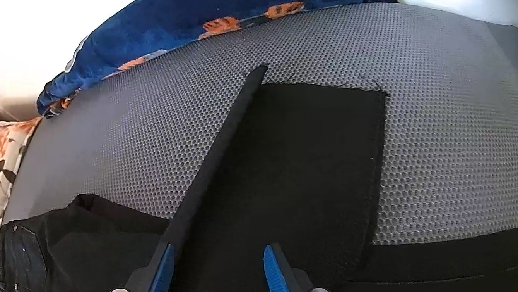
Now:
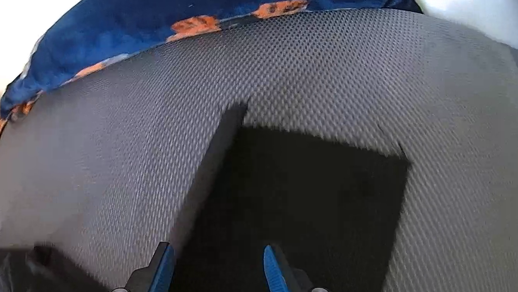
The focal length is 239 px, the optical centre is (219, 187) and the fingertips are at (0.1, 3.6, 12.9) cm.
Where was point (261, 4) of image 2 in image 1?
[269, 6]
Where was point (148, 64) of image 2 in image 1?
[182, 58]
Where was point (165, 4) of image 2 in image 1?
[197, 8]
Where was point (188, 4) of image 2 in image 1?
[215, 8]
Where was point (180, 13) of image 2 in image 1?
[210, 15]
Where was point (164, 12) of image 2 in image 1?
[196, 14]
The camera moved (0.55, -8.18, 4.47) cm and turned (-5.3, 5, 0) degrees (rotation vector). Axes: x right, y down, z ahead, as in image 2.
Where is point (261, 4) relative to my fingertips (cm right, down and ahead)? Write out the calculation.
Match in image 1: (269, 6)
Lens distortion: too large to triangulate
Depth by eye ≈ 19.8 cm
Right of the camera ≈ 4.6 cm
Down from the camera ≈ -19.6 cm
From the fingertips = (right, down, depth) - fingertips = (4.6, -19.6, 19.8) - (0.1, 3.6, 12.9) = (4.5, -23.2, 6.9) cm
Would closing now pinch that exact spot? no
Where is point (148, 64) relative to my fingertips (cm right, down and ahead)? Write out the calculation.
Match in image 1: (182, 58)
Lens distortion: too large to triangulate
Depth by eye ≈ 27.1 cm
Right of the camera ≈ -9.1 cm
Down from the camera ≈ -15.8 cm
From the fingertips = (right, down, depth) - fingertips = (-9.1, -15.8, 27.1) - (0.1, 3.6, 12.9) = (-9.2, -19.4, 14.2) cm
Would closing now pinch that exact spot? no
